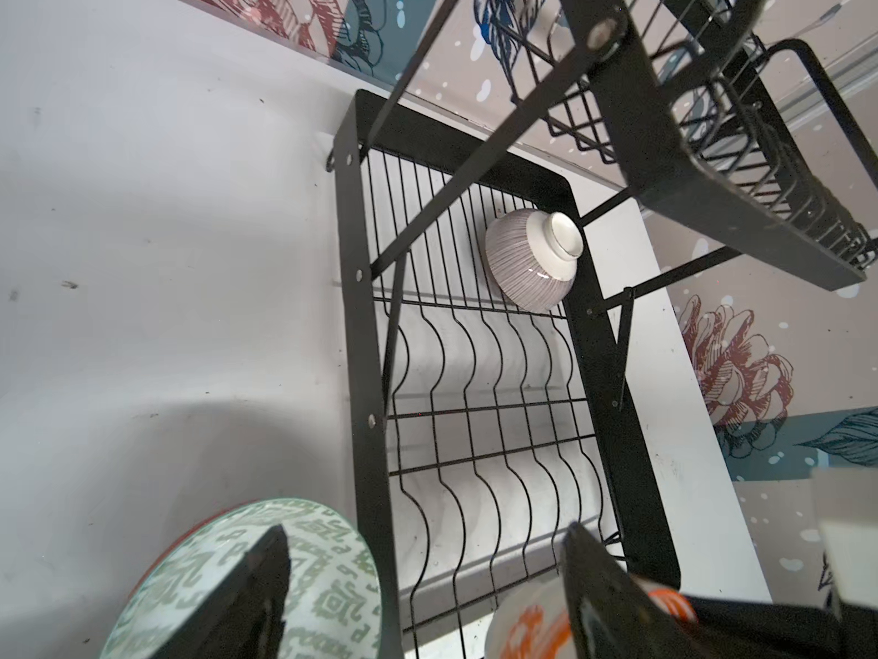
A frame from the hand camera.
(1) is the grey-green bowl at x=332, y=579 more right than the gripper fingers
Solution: No
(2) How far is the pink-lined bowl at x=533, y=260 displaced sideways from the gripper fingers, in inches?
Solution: 4.4 in to the right
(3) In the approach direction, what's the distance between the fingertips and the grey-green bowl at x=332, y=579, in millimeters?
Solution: 68 mm
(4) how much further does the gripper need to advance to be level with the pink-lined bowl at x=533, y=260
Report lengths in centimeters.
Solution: 29.3 cm
